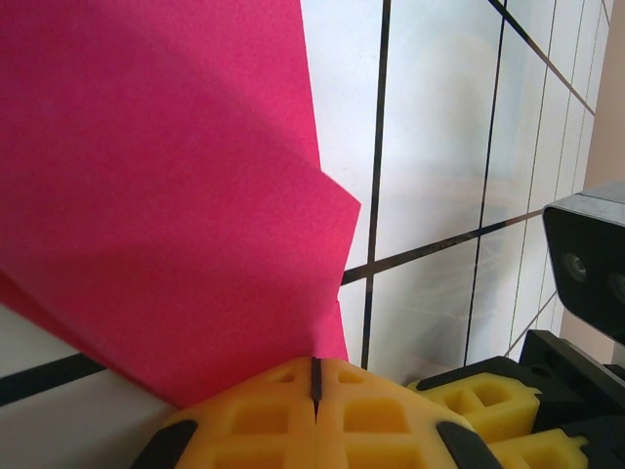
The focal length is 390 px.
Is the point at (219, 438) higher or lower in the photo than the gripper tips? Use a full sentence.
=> In the photo, the point at (219, 438) appears lower than the gripper tips.
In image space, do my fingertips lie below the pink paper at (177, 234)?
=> Yes.
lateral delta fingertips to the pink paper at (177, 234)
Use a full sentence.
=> The sideways correction needed to align the end effector with the pink paper at (177, 234) is 2.3 cm to the left.
